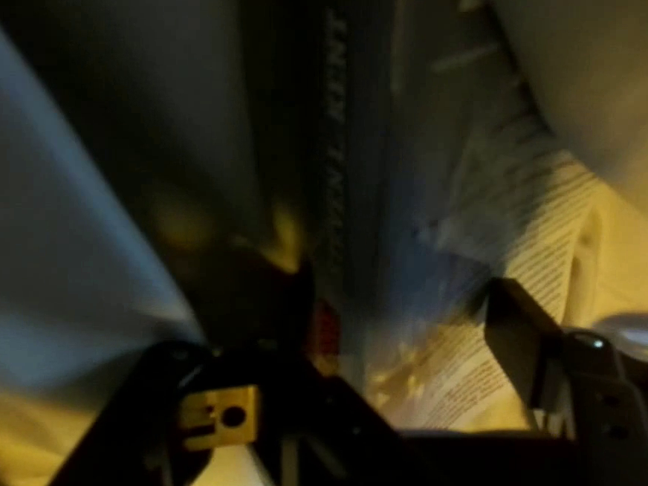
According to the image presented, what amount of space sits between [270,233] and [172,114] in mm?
33

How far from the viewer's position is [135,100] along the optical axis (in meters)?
0.08

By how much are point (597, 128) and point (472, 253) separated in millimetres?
38

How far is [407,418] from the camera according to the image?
0.16m

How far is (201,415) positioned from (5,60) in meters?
0.07

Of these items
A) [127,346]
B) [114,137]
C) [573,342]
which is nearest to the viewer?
[114,137]

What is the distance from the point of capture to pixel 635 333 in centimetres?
21.5

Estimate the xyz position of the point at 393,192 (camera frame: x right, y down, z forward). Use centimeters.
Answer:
(1.3, -1.0, 10.6)

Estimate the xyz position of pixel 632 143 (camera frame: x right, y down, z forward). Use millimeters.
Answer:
(63, -20, 116)

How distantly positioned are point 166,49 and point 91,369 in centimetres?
6.2

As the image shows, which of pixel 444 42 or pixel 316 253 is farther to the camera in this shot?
pixel 316 253

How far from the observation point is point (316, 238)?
0.11 m

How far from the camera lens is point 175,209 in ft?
0.31

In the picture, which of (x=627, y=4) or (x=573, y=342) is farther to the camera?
(x=573, y=342)

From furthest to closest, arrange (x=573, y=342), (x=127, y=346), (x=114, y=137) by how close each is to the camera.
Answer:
(x=573, y=342) > (x=127, y=346) > (x=114, y=137)

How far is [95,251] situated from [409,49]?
0.06 metres

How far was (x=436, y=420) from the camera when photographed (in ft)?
0.57

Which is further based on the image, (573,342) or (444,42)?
(573,342)

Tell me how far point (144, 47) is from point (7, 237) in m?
0.04

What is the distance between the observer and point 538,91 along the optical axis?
0.11 m

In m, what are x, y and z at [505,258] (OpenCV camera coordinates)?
(0.047, 0.004, 0.144)

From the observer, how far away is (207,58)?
0.08 meters

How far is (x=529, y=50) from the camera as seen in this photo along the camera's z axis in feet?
0.33
